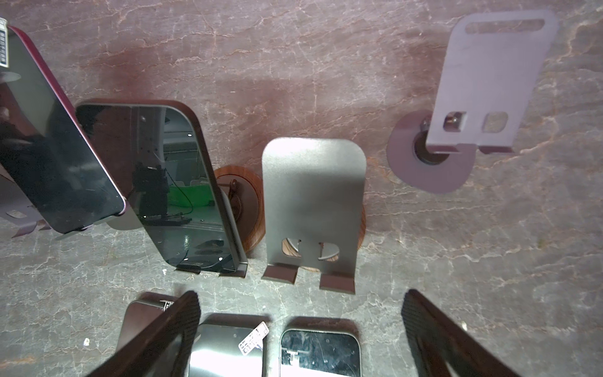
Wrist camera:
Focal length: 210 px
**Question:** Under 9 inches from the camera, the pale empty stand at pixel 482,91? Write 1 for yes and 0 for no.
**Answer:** 1

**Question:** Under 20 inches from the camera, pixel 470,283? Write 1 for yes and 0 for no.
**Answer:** 1

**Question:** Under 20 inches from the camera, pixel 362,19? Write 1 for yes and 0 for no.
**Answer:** 1

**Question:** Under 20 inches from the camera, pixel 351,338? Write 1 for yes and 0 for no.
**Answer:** 1

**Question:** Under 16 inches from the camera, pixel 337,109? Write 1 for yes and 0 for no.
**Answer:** 1

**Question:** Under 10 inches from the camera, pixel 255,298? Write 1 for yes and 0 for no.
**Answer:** 1

